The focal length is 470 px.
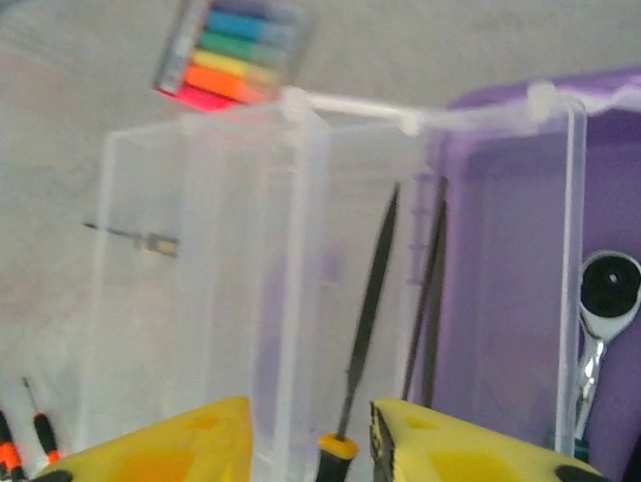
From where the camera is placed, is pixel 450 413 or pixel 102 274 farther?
pixel 450 413

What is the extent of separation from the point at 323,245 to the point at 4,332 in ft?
1.462

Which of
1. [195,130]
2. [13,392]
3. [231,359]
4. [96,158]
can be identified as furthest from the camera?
[13,392]

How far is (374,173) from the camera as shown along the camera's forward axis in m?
0.296

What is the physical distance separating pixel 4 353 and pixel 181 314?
0.305 metres

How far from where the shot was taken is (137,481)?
68 millimetres

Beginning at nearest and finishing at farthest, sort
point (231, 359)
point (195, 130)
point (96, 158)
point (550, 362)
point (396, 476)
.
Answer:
point (396, 476) < point (195, 130) < point (550, 362) < point (231, 359) < point (96, 158)

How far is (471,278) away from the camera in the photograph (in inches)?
10.15

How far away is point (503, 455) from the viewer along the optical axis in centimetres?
6.8

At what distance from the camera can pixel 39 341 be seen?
1.589ft

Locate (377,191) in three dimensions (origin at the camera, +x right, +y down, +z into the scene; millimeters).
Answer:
(36, -31, 293)

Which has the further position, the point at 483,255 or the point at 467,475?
the point at 483,255

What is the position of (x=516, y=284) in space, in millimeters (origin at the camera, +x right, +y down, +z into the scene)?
(102, 23, 246)

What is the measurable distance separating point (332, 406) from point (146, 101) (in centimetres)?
32.0

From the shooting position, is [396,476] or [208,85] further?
[208,85]

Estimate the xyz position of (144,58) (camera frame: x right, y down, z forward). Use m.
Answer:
(-0.167, -0.173, 0.436)

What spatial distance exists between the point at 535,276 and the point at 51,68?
22.00 inches

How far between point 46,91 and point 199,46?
0.273m

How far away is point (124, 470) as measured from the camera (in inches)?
2.59

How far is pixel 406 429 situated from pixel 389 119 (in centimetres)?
13.8

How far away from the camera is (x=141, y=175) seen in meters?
0.419

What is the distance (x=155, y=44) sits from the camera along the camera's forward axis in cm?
42.9

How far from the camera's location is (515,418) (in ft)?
0.783
